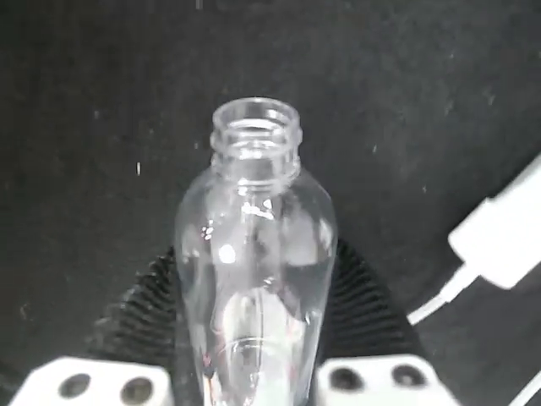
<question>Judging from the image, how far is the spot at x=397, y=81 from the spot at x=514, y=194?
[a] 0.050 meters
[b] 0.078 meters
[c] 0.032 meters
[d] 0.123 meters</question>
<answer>[a] 0.050 meters</answer>
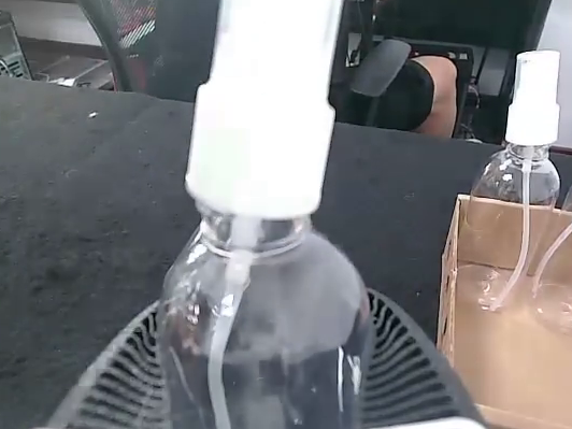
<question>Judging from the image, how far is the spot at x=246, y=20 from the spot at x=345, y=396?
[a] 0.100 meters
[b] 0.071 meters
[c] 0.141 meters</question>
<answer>[b] 0.071 meters</answer>
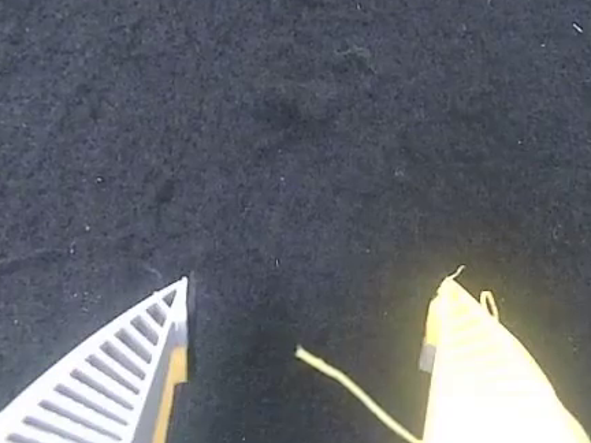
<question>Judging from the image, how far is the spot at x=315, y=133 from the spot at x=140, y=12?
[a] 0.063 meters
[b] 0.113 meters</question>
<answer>[a] 0.063 meters</answer>
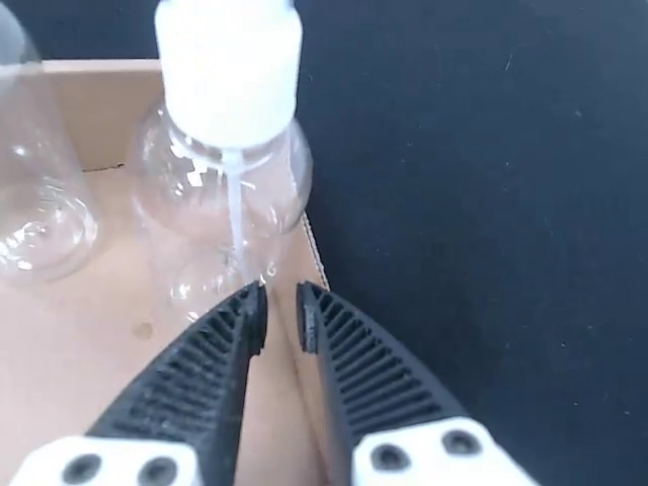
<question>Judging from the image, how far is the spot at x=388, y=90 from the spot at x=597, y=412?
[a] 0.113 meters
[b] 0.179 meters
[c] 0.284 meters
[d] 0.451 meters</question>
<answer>[b] 0.179 meters</answer>
